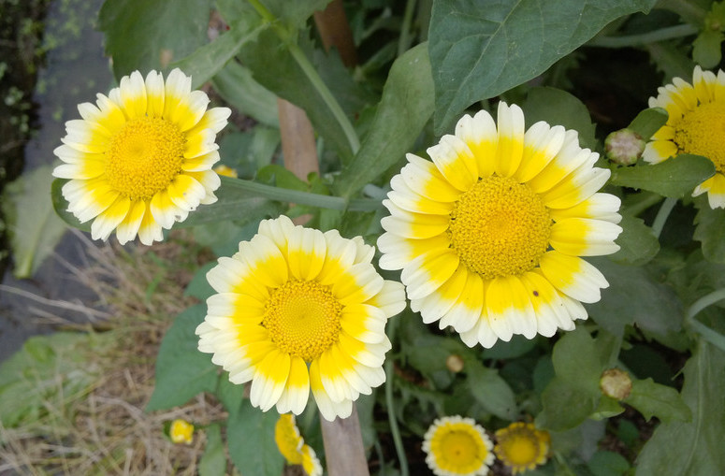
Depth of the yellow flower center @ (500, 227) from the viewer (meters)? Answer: ~0.230 m
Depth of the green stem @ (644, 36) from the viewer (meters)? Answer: ~0.315 m
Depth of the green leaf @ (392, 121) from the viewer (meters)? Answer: ~0.274 m
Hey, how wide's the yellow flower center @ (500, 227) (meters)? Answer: ~0.024 m
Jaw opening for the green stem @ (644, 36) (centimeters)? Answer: ~0.4 cm
